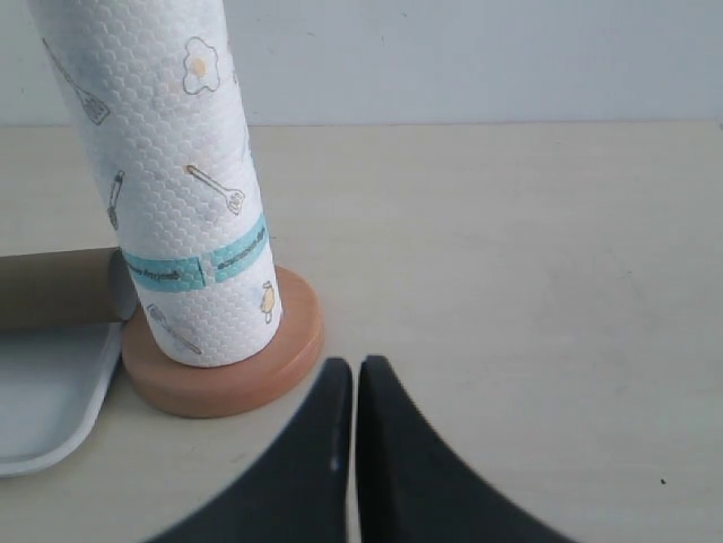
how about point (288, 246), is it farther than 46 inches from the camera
No
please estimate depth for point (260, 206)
11.9 inches
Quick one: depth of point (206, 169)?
10.1 inches
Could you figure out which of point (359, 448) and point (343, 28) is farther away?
Point (343, 28)
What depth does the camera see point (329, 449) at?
3.2 inches
